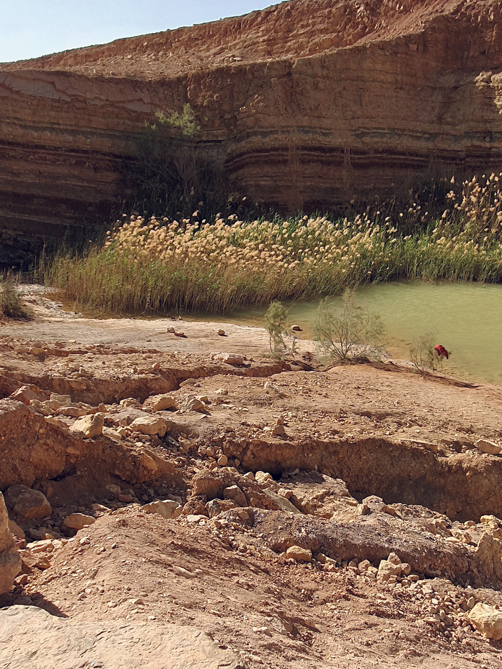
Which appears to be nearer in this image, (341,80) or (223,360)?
(223,360)

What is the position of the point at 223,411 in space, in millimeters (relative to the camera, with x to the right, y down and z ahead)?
(-147, 415, 3793)

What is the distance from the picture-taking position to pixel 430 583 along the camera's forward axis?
257 centimetres

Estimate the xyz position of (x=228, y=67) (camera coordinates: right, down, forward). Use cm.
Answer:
(-46, -567, 1550)

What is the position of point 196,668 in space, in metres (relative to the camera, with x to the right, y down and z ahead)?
(-0.11, 0.67, 1.40)

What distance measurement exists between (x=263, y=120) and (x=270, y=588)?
13653 mm

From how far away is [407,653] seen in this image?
2.09 meters

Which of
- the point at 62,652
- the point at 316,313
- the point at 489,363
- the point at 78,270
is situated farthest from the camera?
the point at 78,270

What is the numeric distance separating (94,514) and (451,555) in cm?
139

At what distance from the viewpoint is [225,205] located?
14.3 meters

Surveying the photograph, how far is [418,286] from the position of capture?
427 inches

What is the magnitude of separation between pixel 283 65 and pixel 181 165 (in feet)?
10.1

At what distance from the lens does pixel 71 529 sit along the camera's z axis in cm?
250

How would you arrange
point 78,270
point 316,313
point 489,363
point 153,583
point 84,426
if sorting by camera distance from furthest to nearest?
point 78,270, point 316,313, point 489,363, point 84,426, point 153,583

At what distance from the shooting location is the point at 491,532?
3.05m

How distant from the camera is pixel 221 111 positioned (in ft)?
50.8

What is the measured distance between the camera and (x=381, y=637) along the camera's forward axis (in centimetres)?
216

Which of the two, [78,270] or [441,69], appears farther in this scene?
[441,69]

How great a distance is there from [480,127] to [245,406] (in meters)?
12.5

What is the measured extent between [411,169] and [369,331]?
9.09 meters

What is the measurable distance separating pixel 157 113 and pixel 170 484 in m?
13.0

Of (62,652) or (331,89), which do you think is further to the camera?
(331,89)

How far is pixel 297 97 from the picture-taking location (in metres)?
15.0
